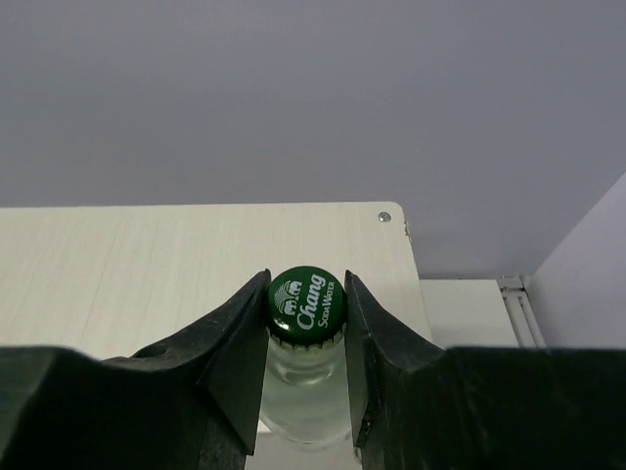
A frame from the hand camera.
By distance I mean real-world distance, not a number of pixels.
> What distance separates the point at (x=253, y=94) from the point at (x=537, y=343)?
About 63.2 cm apart.
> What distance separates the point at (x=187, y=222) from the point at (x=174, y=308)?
About 8.5 cm apart.
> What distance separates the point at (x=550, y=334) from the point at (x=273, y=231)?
About 60.3 cm apart.
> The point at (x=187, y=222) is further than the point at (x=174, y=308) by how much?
5.1 cm.
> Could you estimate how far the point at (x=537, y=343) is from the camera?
Roughly 67.9 cm from the viewpoint.
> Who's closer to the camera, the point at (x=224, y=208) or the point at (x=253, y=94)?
The point at (x=224, y=208) is the nearer one.
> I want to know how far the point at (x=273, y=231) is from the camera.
The point at (x=273, y=231) sits about 34.4 cm away.
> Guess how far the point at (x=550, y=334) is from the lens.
Somewhere near 69.0 cm.
